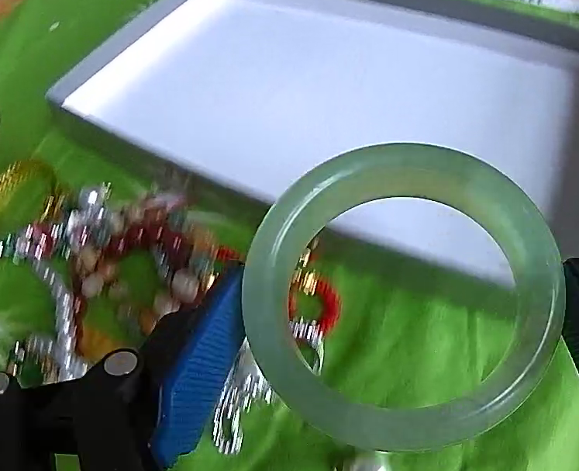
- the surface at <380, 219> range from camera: 0.202 m
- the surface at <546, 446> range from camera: 0.136 m
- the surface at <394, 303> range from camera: 0.182 m
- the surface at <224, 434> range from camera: 0.165 m
